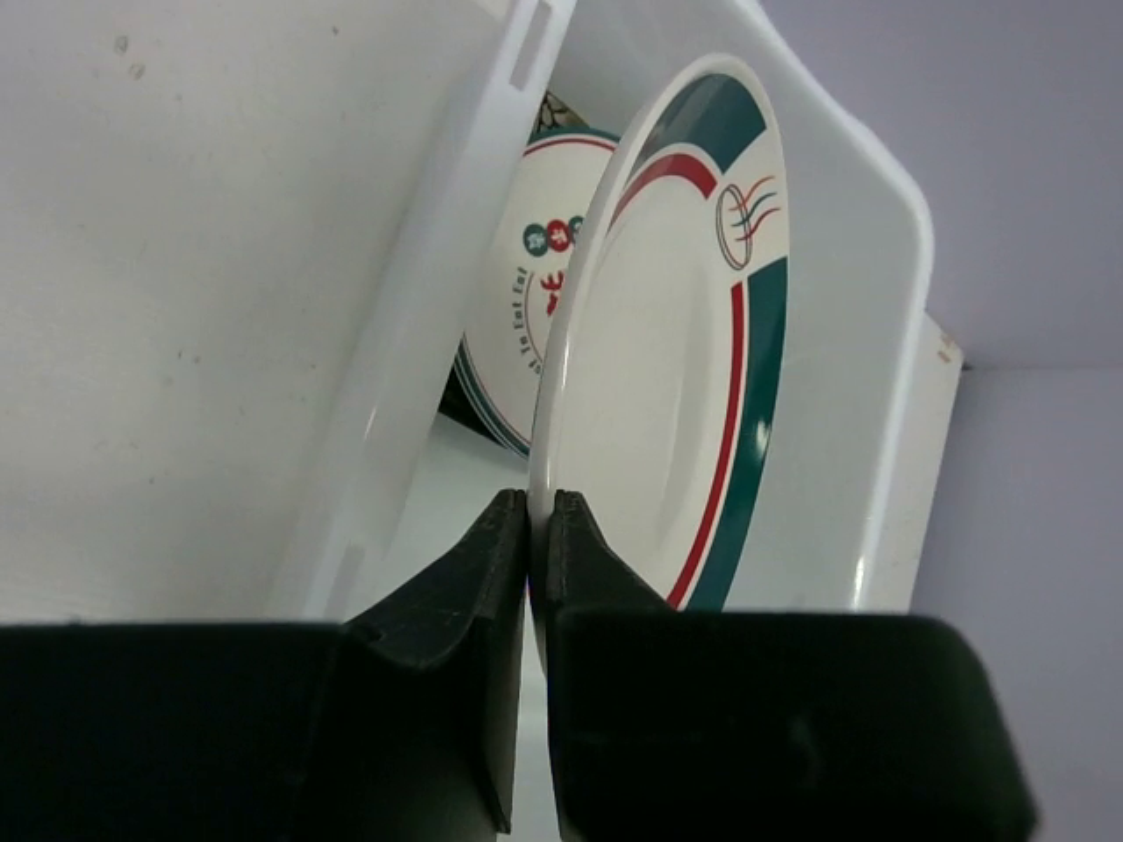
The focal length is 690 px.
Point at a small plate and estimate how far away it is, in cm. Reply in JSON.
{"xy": [564, 165], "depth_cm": 37.8}
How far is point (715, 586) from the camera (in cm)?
25.9
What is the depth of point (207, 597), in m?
0.313
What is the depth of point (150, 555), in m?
0.298
